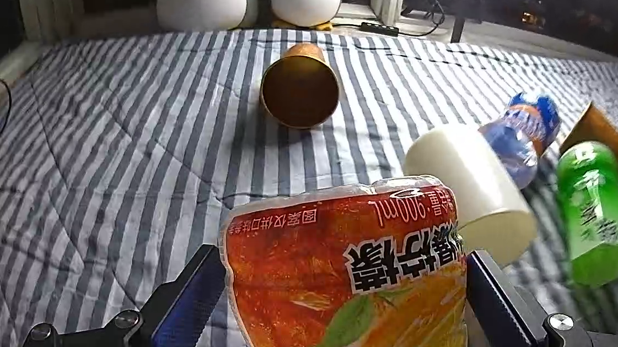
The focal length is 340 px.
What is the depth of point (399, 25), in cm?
62.4
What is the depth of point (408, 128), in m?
0.353
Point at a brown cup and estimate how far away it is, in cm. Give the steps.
Location: (298, 88)
Opposite edges: (276, 60), (327, 117)
Size in pixels = sqrt((327 - 276)**2 + (117 - 60)**2) = 76 px
True size ~ 7.4 cm
Distance from the camera = focal length * true size / size in pixels = 340 * 7.4 / 76 = 33.1 cm
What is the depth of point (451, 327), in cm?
8.8
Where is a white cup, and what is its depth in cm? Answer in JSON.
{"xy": [497, 221], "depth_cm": 18.0}
